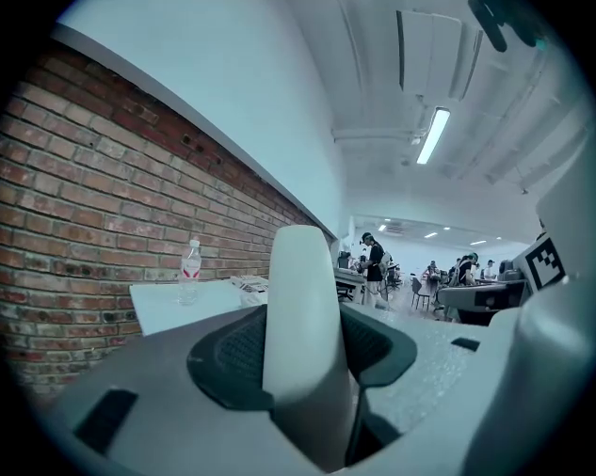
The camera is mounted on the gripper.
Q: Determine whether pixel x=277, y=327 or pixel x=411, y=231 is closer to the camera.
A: pixel x=277, y=327
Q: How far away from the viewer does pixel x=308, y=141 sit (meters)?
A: 1.20 metres
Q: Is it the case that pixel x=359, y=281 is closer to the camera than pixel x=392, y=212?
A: yes
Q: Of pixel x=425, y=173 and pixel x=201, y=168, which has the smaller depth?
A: pixel x=201, y=168
